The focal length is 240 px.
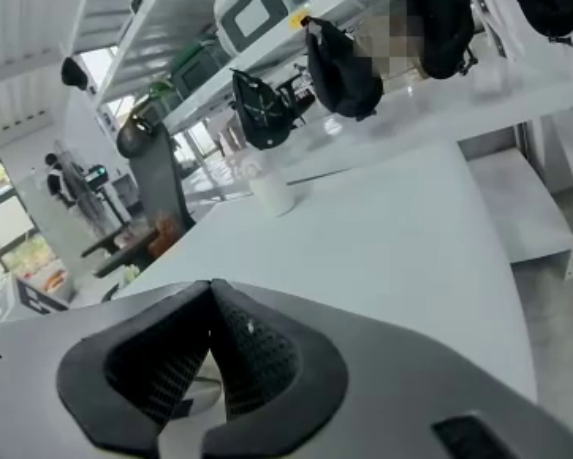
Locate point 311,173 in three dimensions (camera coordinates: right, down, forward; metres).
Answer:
(0.080, -0.171, 0.754)

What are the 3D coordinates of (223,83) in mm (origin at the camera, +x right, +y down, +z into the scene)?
(-180, -466, 656)

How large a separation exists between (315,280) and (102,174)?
1.79 m

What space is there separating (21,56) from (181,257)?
327.6 centimetres

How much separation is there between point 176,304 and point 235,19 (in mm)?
841

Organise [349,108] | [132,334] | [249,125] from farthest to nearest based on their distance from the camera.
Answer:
[249,125] → [349,108] → [132,334]

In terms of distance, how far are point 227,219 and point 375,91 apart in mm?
489

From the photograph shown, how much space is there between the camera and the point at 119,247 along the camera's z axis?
3.532 ft

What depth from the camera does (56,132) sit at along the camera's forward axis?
2.77 m

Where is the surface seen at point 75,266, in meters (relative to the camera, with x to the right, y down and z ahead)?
(-3.226, 0.803, 2.922)

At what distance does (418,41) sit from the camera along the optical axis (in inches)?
15.35

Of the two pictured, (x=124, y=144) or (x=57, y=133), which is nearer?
(x=124, y=144)

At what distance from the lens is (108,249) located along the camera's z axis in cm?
102.6

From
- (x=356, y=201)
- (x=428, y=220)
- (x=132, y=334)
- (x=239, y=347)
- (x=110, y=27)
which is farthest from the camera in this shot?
(x=110, y=27)

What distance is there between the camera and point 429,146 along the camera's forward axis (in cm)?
43.9

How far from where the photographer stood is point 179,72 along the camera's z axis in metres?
0.80

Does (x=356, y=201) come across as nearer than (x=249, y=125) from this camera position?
Yes

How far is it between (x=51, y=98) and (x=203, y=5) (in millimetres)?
3885

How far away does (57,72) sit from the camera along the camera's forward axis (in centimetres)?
170.0

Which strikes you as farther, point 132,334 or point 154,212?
point 154,212

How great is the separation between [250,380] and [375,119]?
3.033 feet

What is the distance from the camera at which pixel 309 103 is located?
66.38 inches

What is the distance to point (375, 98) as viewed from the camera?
1.748 feet
